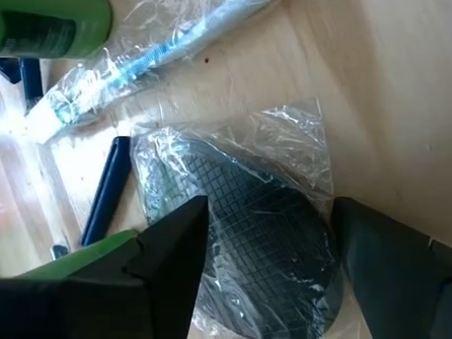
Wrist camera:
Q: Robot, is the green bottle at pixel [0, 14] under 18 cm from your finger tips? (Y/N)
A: Y
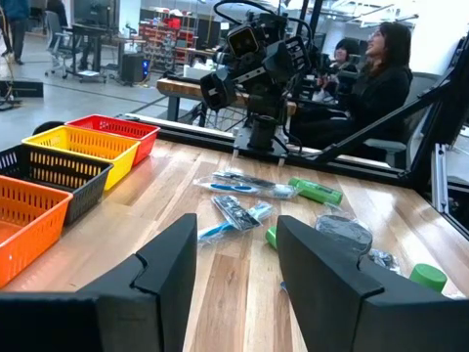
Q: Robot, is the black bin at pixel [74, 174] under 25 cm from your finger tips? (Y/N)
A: N
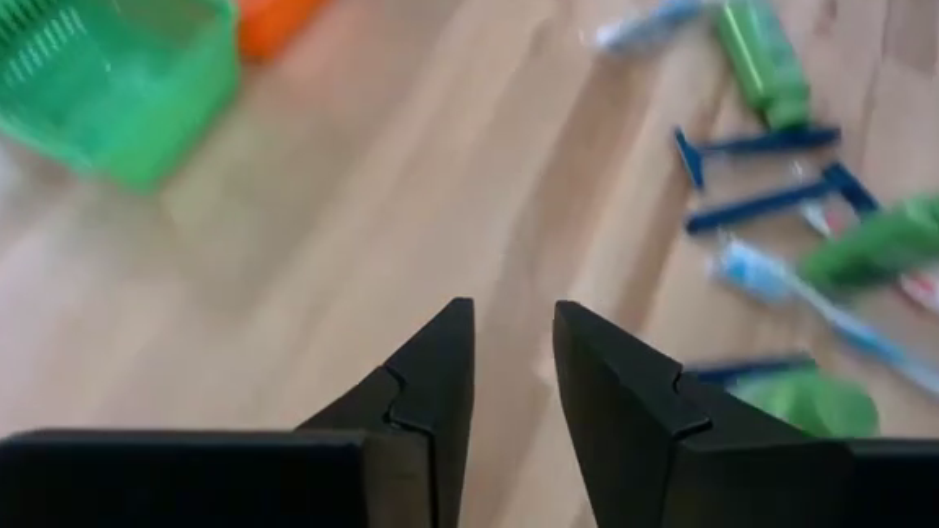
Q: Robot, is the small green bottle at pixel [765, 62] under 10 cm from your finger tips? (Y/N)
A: N
